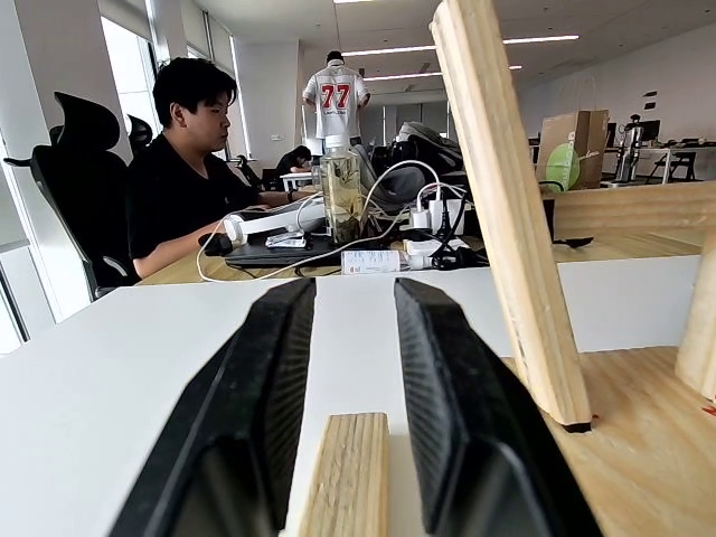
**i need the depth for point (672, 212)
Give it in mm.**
Looks like 171mm.

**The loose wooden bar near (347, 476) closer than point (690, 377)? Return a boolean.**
True

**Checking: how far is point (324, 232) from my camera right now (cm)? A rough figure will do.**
It's about 67cm away.

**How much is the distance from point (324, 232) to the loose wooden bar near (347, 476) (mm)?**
Looks like 539mm.

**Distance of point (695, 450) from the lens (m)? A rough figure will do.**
Roughly 0.16m.

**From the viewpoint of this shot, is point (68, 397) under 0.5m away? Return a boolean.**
True

